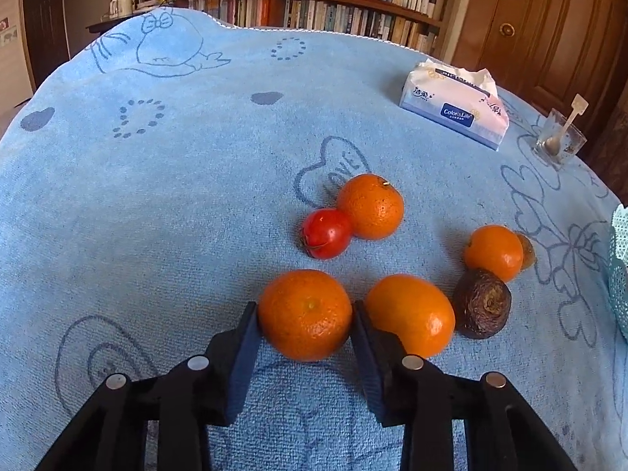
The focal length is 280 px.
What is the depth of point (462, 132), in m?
0.266
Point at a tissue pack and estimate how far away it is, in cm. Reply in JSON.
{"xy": [454, 110], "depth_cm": 25.5}
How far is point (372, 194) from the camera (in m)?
0.150
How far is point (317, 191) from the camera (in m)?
0.184
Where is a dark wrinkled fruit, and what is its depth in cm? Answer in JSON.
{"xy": [482, 304], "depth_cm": 12.5}
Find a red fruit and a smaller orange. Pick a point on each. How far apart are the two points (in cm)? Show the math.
Red fruit: at (325, 233), depth ~ 14.1 cm
Smaller orange: at (493, 253), depth ~ 14.0 cm
Gap across the image ~ 10.1 cm
Depth gap = 14.1 - 14.0 = 0.1 cm
Distance = sqrt(gap across the image**2 + depth gap**2) = sqrt(10.1**2 + 0.1**2) = 10.1 cm
